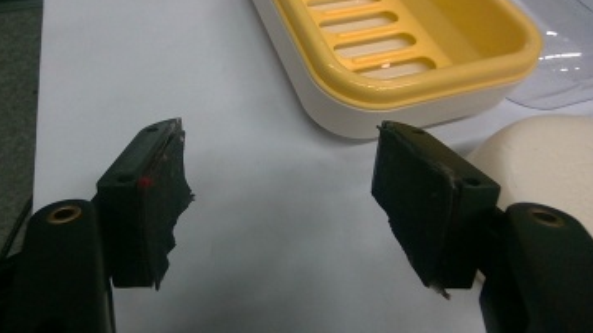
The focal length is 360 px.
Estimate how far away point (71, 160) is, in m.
0.143
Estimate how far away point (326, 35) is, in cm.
17.4
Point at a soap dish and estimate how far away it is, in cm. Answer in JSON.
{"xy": [384, 28], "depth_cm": 17.7}
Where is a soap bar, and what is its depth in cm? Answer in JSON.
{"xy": [550, 162], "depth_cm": 10.8}
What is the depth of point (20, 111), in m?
0.945
